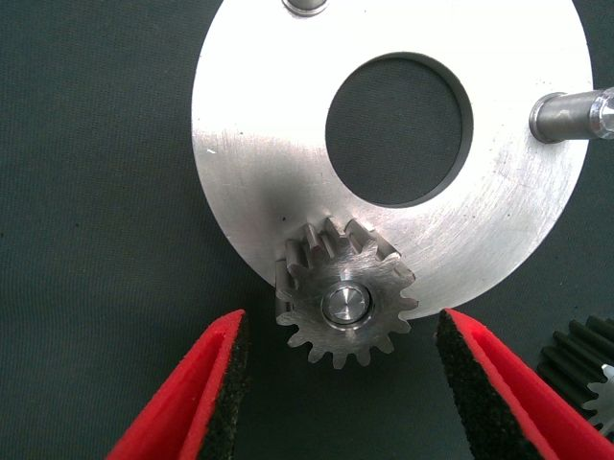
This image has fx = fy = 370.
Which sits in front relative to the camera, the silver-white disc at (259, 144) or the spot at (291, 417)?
The silver-white disc at (259, 144).

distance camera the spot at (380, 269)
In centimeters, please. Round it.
11 centimeters.

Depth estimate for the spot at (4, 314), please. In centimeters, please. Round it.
13 centimeters.

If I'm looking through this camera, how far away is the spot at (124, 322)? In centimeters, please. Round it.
14 centimeters.

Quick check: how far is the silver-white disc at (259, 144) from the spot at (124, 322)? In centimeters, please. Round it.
9 centimeters.

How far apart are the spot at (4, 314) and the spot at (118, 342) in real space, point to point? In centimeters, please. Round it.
4 centimeters.

